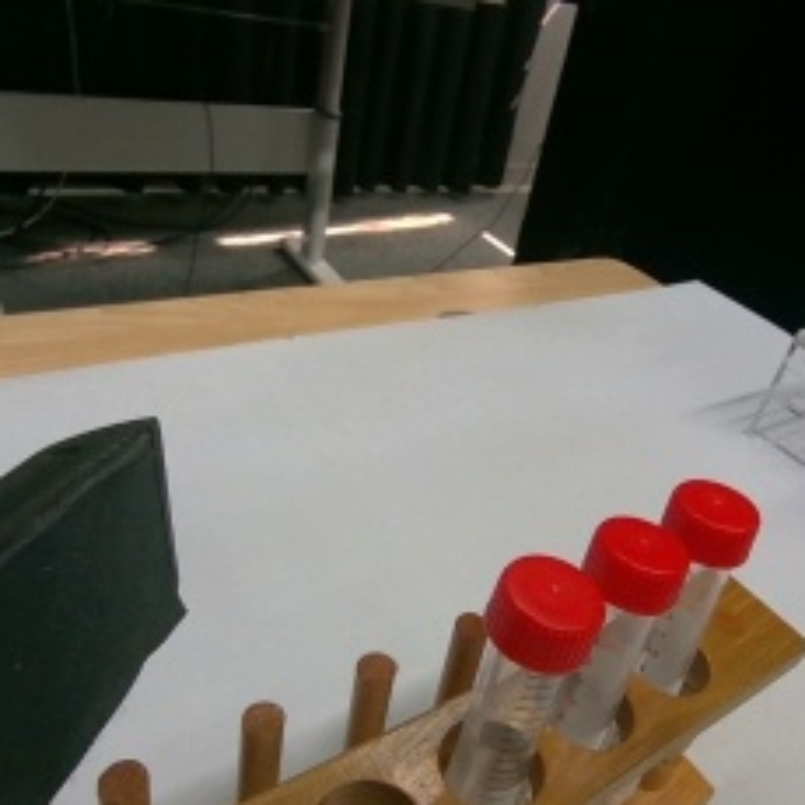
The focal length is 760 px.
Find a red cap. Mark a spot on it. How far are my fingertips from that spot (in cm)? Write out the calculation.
Where the fingertips would meet: pixel (538, 471), depth ~ 11.4 cm
Red cap: pixel (547, 607), depth ~ 13.6 cm
Forward = object depth - fingertip depth = 13.6 - 11.4 = 2.2 cm
Right of the fingertips ~ 0.4 cm
Down from the fingertips ~ 2.6 cm
Distance = sqrt(forward**2 + right**2 + down**2) = sqrt(2.2**2 + 0.4**2 + 2.6**2) = 3.4 cm
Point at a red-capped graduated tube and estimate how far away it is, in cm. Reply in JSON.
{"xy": [712, 516], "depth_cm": 17.1}
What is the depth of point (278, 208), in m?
2.240
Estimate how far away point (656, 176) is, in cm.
144.5
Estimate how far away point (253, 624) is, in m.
0.280
